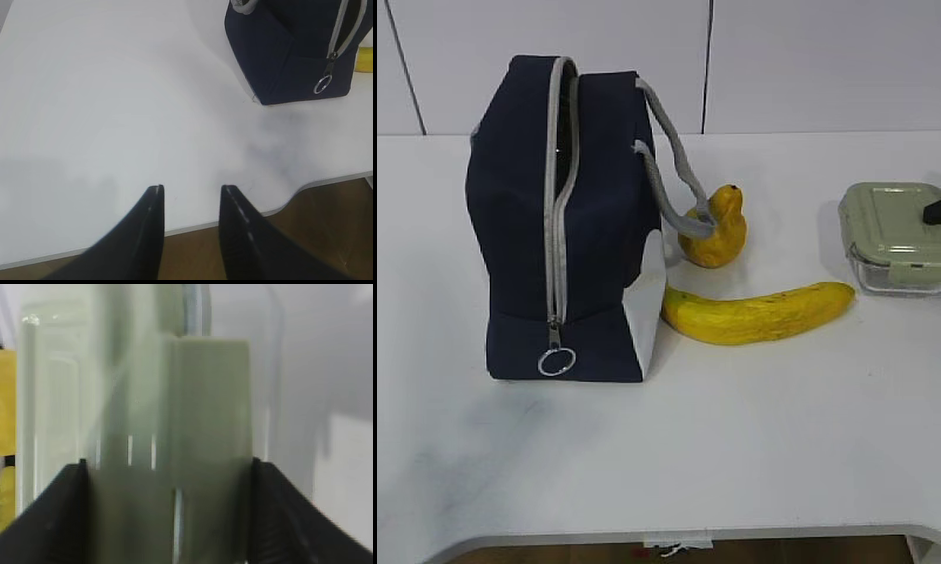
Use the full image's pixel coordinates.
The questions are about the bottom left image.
What is the Euclidean distance between the spot at x=131, y=336 and the lunch box at pixel x=133, y=374?

0.009 meters

Can you measure the spot at x=175, y=320 to the spot at x=289, y=418?
[A] 0.078 meters
[B] 0.037 meters
[C] 0.018 meters
[D] 0.008 meters

A

Work out how far the lunch box at pixel x=133, y=374 is from the camera's viewpoint.
[A] 0.102 meters
[B] 0.014 meters
[C] 0.027 meters
[D] 0.053 meters

A

Kindly provide the distance between the spot at x=309, y=537 and the spot at x=166, y=294.
[A] 0.037 meters
[B] 0.087 meters
[C] 0.057 meters

C

camera to the spot at x=131, y=336 distance pls
[A] 0.201 meters
[B] 0.103 meters

B

Give me the depth of the spot at x=24, y=525.
[A] 0.086 meters
[B] 0.179 meters

A

